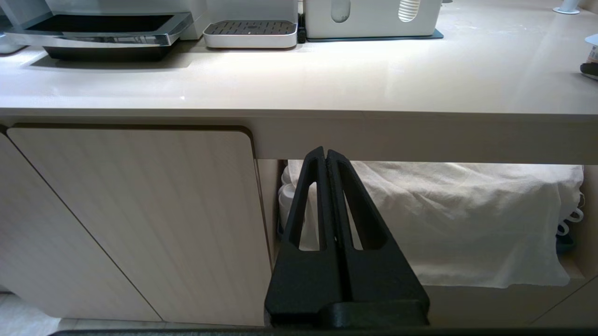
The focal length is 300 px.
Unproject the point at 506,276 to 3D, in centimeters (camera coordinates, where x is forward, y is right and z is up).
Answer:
(77.3, 52.8, -26.9)

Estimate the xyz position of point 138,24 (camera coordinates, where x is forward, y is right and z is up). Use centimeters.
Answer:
(57.7, -31.0, 28.2)

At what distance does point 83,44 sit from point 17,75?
0.139 metres

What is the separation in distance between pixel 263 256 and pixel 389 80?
0.476 meters

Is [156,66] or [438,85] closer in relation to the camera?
[438,85]

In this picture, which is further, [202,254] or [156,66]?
[202,254]

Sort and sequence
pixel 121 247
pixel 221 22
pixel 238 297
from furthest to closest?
pixel 238 297, pixel 121 247, pixel 221 22

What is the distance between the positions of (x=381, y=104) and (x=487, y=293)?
71.3cm

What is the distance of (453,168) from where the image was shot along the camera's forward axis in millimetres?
787

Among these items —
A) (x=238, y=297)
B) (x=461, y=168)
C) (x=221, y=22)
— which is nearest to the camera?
(x=221, y=22)

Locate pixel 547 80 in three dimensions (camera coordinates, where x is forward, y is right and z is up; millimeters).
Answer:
(505, 414, 152)

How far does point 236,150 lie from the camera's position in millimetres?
492

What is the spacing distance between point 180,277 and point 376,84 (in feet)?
2.297

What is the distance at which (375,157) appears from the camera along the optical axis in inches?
19.96

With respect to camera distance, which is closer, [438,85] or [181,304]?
[438,85]

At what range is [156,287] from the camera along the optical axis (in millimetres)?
869

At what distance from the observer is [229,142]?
1.579 ft

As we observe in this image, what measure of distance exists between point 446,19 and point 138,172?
30.54 inches

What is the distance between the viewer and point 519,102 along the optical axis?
17.96 inches

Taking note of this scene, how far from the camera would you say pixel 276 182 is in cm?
79.7

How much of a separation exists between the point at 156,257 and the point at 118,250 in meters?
0.089

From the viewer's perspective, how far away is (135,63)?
0.574 metres

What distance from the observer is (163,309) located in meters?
0.985
